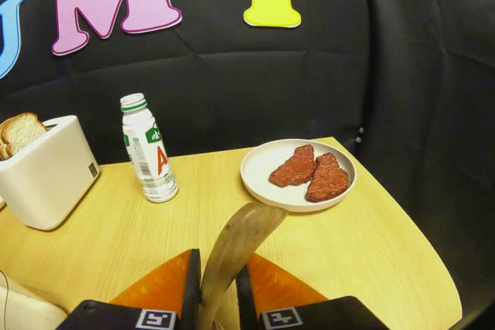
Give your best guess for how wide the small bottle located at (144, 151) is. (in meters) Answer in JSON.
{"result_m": 0.060}
